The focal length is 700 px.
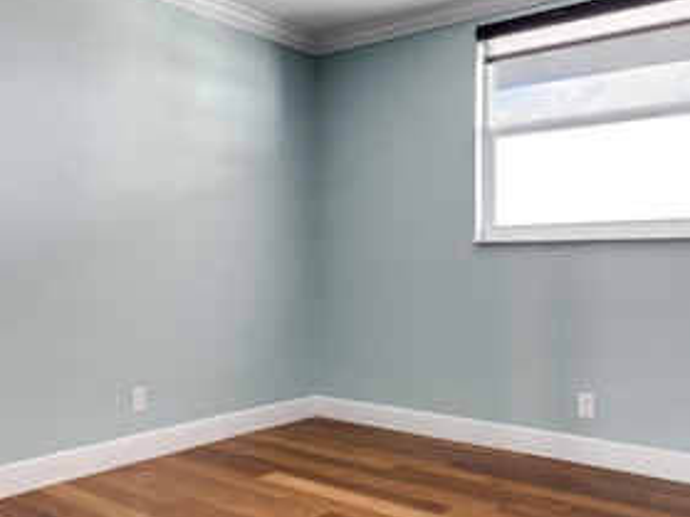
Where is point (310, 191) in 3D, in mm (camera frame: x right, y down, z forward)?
(-247, -447, 4718)

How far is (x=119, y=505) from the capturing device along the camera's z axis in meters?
2.90

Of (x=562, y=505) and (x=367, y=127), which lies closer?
(x=562, y=505)

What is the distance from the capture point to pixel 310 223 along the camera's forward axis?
4.72 m

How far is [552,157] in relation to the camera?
12.8ft

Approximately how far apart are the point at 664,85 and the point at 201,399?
9.51ft

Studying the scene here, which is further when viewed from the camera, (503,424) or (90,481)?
(503,424)

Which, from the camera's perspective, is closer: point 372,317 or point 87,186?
point 87,186

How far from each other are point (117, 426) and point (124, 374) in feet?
0.85

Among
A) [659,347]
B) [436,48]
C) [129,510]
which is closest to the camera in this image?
[129,510]

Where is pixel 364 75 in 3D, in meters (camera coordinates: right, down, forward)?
(0.11, -1.18, 4.54)

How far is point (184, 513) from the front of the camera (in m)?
2.83

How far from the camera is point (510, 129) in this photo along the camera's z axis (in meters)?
4.03

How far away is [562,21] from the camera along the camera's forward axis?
3.80 m

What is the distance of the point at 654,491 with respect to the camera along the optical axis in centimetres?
326

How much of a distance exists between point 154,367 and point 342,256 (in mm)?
1503

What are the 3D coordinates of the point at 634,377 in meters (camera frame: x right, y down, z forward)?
(1.39, 0.58, 3.55)

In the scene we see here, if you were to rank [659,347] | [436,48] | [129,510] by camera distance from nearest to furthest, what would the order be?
[129,510] → [659,347] → [436,48]

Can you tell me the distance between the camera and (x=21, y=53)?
120 inches

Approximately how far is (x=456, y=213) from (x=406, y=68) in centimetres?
97

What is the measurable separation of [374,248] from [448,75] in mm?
1138

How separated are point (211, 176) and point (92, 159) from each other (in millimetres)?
800

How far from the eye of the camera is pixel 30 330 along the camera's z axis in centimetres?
308
